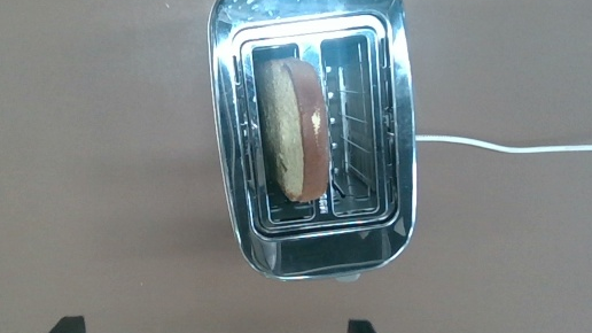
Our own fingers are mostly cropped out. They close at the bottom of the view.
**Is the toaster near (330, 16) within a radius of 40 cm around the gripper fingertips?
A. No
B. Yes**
B

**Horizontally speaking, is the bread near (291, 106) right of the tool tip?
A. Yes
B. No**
A

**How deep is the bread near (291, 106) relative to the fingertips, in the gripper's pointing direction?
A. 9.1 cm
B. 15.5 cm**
B

